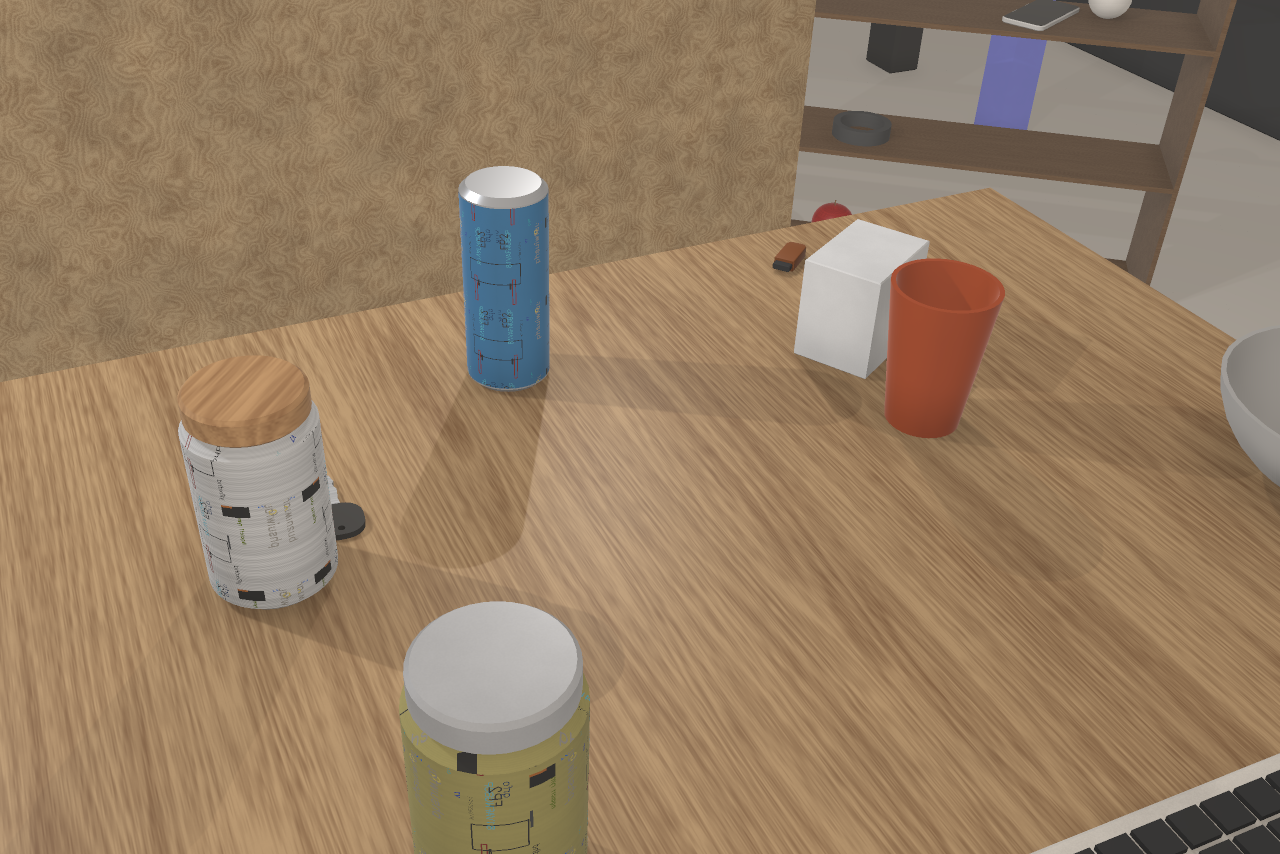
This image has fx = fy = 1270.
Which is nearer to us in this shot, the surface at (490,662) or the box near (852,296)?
The surface at (490,662)
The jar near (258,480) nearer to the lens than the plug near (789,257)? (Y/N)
Y
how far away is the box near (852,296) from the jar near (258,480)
Approximately 15.7 inches
